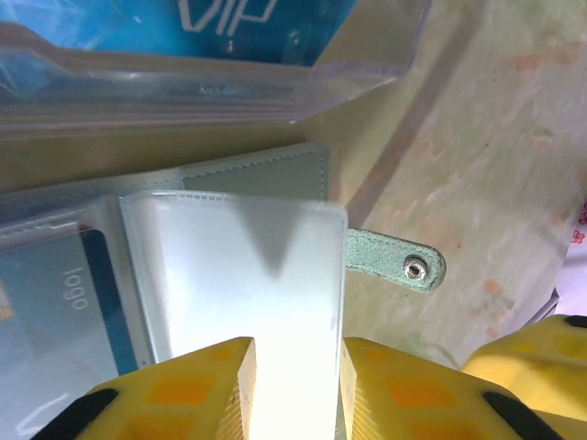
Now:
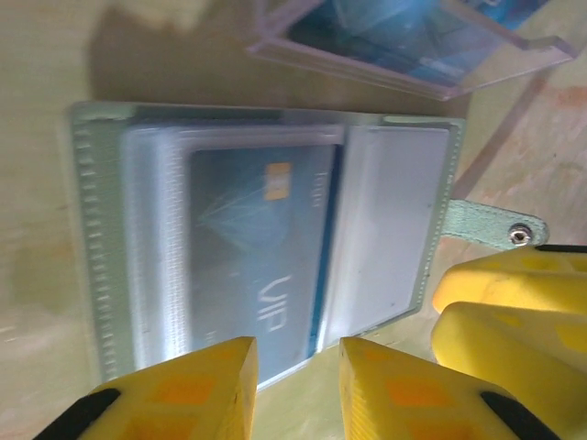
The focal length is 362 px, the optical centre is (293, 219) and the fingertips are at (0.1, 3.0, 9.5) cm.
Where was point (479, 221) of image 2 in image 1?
[372, 252]
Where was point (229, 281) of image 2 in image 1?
out of view
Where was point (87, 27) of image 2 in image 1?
out of view
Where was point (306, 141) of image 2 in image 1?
[20, 243]
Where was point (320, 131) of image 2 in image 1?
[43, 224]
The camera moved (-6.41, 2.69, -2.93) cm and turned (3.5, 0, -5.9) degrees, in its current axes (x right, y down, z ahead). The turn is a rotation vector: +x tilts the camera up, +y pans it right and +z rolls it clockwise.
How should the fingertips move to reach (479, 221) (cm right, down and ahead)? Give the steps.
Same point in image 1: (372, 252)
Lens distortion: small
With the camera's turn undone = (372, 252) rotated by (-3.5, 0, 5.9) degrees = (368, 282)
Disparity in x = 368 - 479 = -111 px
Pixels from centre = 368 - 293 = 75 px
Depth = (focal length * move right - pixels from centre * move ahead) / disparity = (362 * (-6.41) - 75 * (-2.93)) / (-111) = (-2320.42 - (-219.75)) / (-111) = -2100.67 / (-111) = 18.9 cm
Right of the camera = (x - centre x) * depth / focal length = (479 - 293) * 18.9 / 362 = 9.7 cm
Down from the camera = (y - centre y) * depth / focal length = (221 - 219) * 18.9 / 362 = 0.1 cm
From the fingertips = (right, down, depth) - fingertips = (9.7, 0.1, 18.9) - (0.1, 3.0, 9.5) = (9.6, -2.9, 9.4) cm
Is that point where the fingertips would close? no
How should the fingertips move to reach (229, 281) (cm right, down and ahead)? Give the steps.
Same point in image 1: out of view, so can't triangulate
Estimated depth: about 10.6 cm
Right of the camera = (x - centre x) * depth / focal length = (229 - 293) * 10.6 / 362 = -1.9 cm
Down from the camera = (y - centre y) * depth / focal length = (281 - 219) * 10.6 / 362 = 1.8 cm
From the fingertips = (right, down, depth) - fingertips = (-1.9, 1.8, 10.6) - (0.1, 3.0, 9.5) = (-2.0, -1.2, 1.1) cm
Is that point where the fingertips would close? maybe
